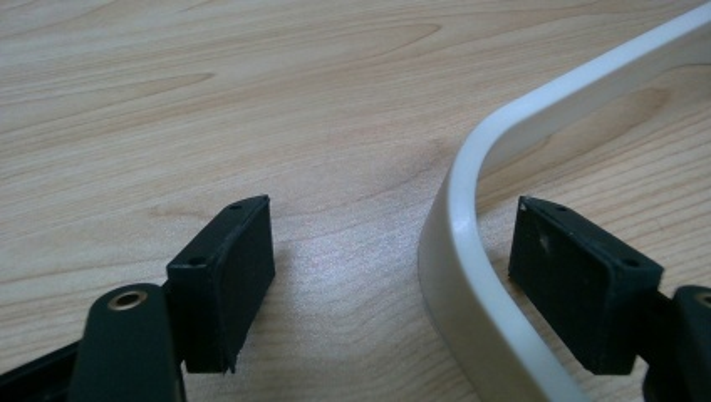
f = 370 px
How far off is pixel (322, 108) from whoever took this picture? Answer: 5.3 in.
what's the real distance pixel (478, 20) to pixel (12, 210) Answer: Close to 7.4 in.
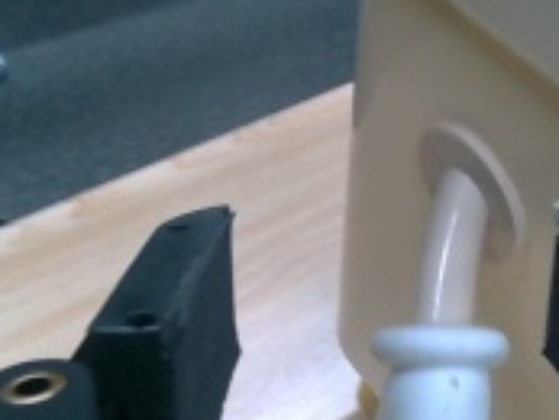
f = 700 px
How far off is pixel (473, 331) from whoever took this picture? Answer: 5.4 in.
what's the real distance pixel (453, 386) to pixel (33, 279) Answer: Close to 12.8 in.
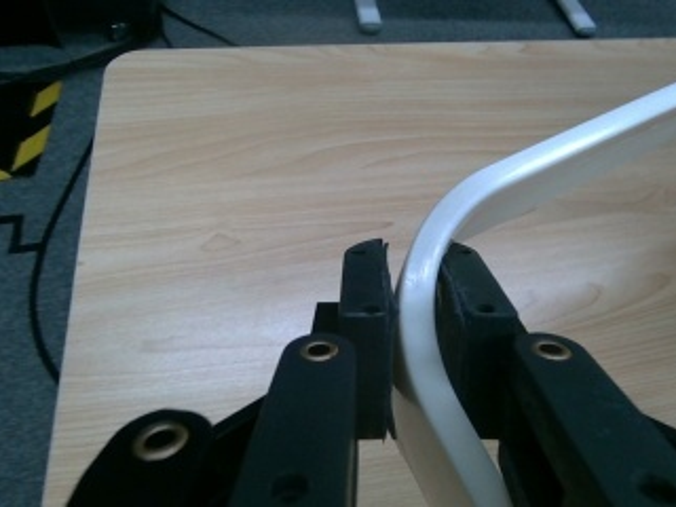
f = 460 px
How far off is the wooden table at (233, 159) from whoever took this picture? Answer: 11.8 in.
what's the real distance pixel (322, 250) to pixel (674, 366) Answer: Close to 8.2 in.
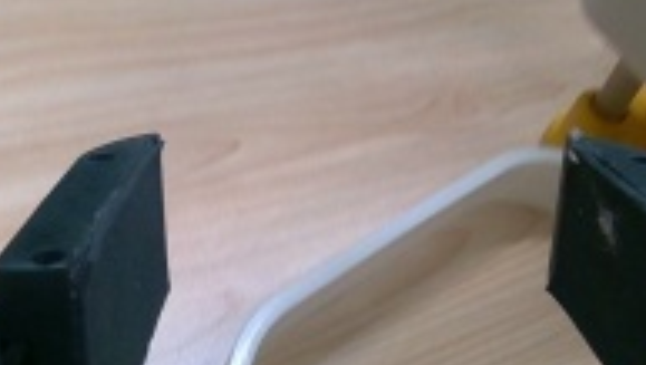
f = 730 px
How far off is pixel (440, 78) from whoever took this picture? Answer: 12.8 in.
what's the real distance pixel (490, 195) to pixel (292, 202) Answer: Close to 3.0 in.
